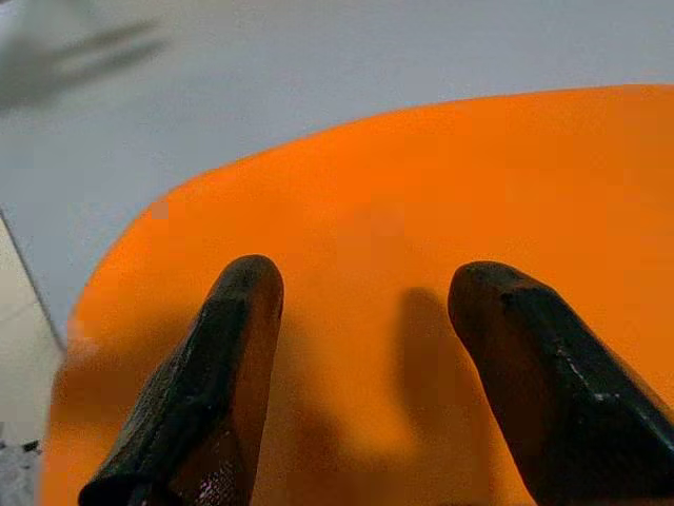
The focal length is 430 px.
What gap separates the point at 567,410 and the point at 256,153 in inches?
5.33

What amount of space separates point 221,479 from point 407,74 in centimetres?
18.4

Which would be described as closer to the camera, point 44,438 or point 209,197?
point 44,438

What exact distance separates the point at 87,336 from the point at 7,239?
0.079 m

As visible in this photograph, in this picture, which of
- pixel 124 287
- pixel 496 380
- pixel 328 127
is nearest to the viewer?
pixel 496 380

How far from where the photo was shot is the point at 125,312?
13.3 centimetres

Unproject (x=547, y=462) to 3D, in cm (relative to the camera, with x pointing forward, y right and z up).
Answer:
(6.7, 3.3, -3.4)

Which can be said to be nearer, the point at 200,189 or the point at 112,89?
the point at 200,189

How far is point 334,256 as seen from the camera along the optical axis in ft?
0.433

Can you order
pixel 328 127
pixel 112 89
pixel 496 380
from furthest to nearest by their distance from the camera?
pixel 112 89
pixel 328 127
pixel 496 380

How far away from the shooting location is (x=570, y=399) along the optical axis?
0.060 metres

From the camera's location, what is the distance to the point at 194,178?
0.161 m

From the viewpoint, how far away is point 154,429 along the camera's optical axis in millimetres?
56

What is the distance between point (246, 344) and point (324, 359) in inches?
1.76

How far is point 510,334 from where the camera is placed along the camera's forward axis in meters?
0.074

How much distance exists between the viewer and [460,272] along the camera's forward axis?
9.8 cm

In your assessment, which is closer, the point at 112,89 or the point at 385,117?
the point at 385,117

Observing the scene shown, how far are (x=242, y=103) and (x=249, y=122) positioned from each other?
0.018 m

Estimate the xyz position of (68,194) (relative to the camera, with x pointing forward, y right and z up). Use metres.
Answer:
(0.186, -0.118, 0.024)

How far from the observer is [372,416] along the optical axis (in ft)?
0.327

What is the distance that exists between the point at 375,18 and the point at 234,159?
12.6 centimetres

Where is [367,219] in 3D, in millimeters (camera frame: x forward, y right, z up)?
(139, 10, 9)

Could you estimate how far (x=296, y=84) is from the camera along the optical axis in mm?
209
